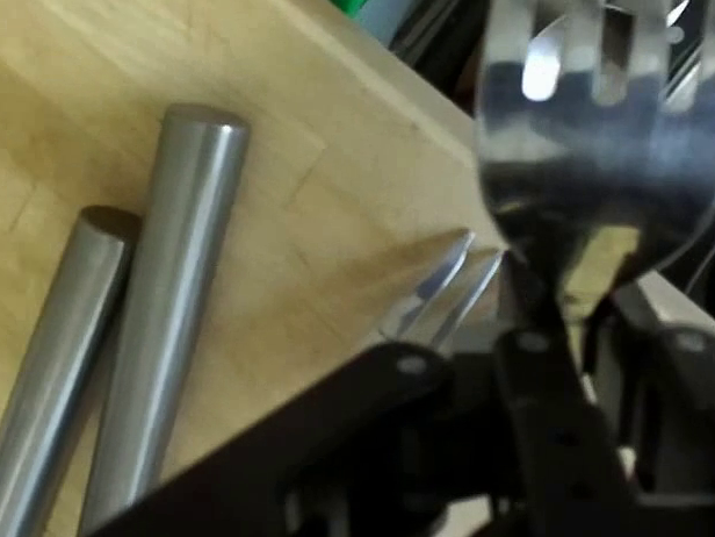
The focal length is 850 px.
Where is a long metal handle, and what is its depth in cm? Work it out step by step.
Pixel: (28, 456)
Edges: (4, 412), (68, 433)
Size in pixels = √((68 − 4)² + (433 − 412)²) = 67 px
Real size ≈ 1.9 cm
Depth = focal length × real size ÷ size in pixels = 850 × 1.9 ÷ 67 = 24.1 cm
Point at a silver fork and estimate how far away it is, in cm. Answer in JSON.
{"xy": [606, 145], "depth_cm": 12.7}
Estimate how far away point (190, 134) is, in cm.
21.0
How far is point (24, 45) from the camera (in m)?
0.243
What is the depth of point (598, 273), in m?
0.137
